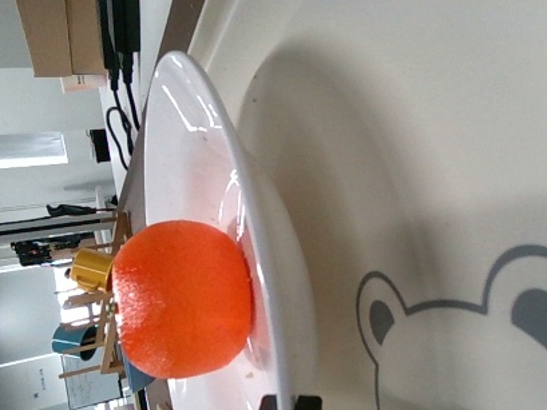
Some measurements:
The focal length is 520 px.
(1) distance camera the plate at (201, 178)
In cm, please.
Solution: Estimated at 25.0 centimeters.
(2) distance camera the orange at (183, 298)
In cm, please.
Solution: Estimated at 20.9 centimeters.
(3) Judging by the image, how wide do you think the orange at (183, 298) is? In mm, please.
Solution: roughly 55 millimeters
